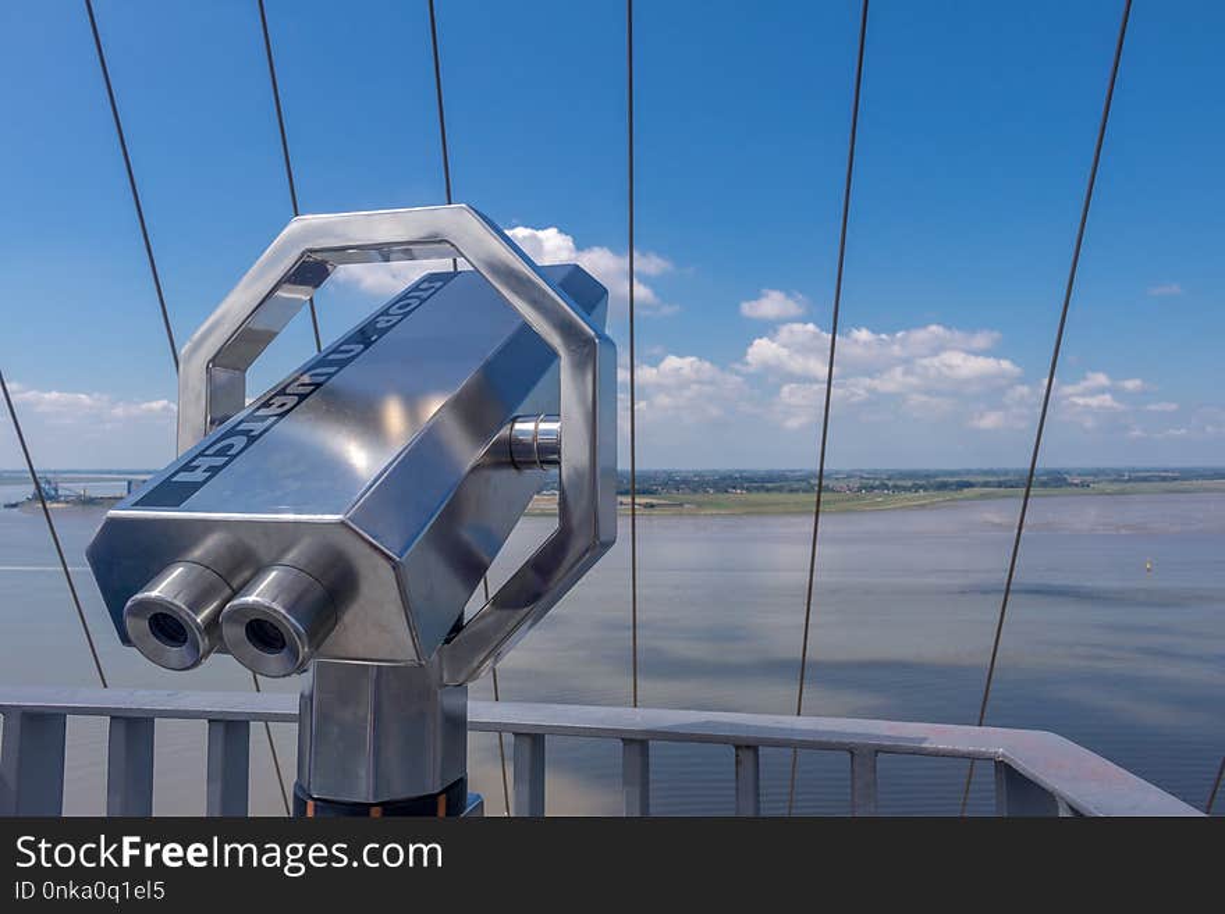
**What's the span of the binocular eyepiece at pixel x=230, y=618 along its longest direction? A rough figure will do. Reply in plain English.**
About 17cm.

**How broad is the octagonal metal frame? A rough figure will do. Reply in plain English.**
About 42cm, judging by the image.

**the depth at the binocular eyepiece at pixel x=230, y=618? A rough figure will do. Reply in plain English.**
Roughly 95cm.

